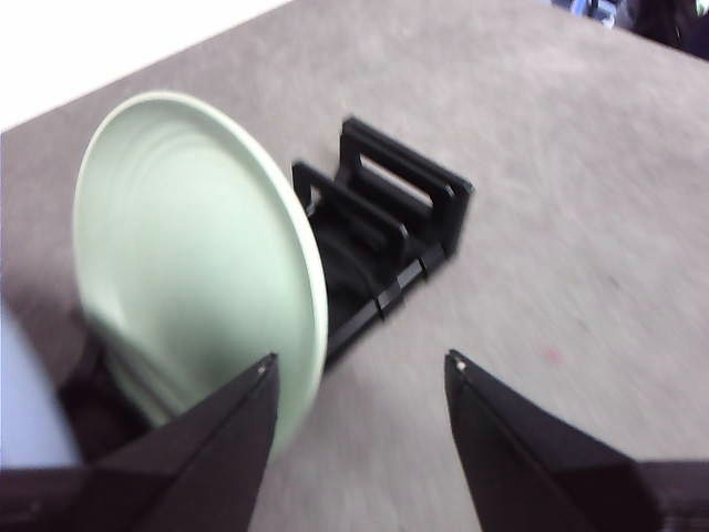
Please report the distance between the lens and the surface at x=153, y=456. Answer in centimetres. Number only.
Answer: 7.3
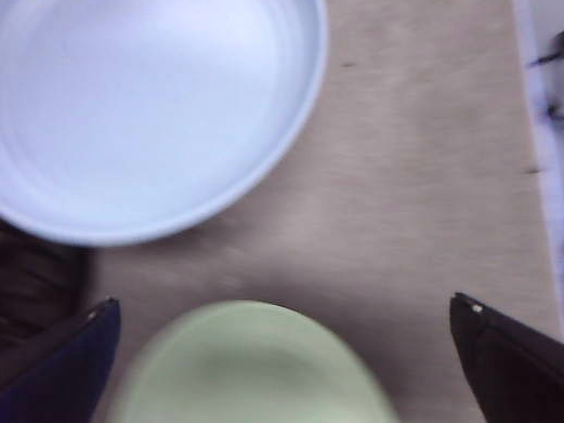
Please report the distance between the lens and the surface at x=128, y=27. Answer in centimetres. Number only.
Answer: 27.4
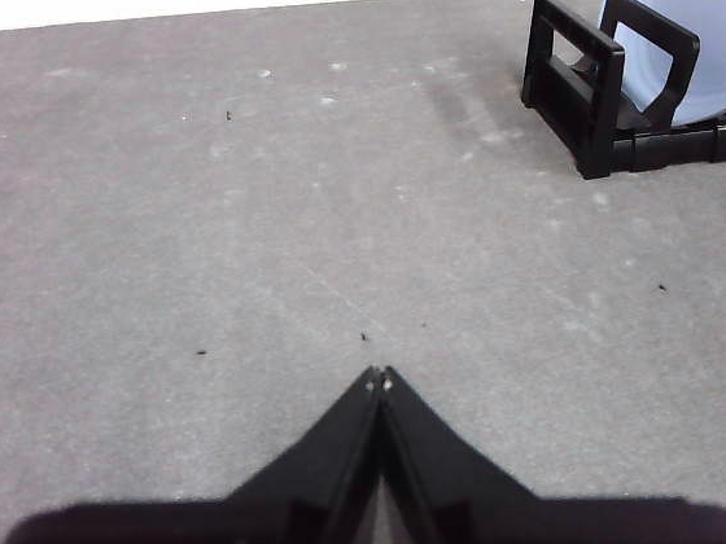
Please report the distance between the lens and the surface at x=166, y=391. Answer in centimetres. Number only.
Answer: 25.0
